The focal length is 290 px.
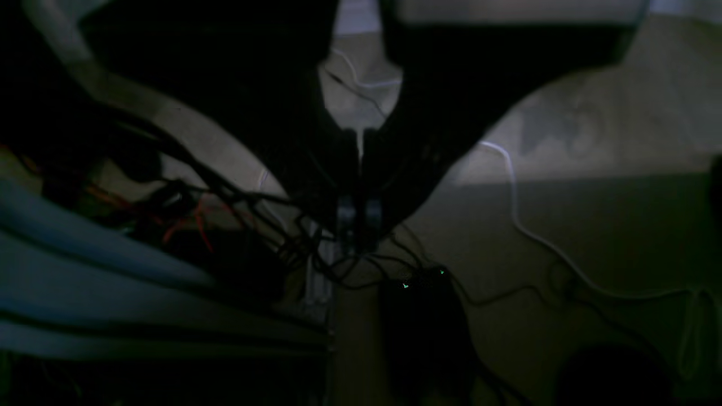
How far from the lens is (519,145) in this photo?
371mm
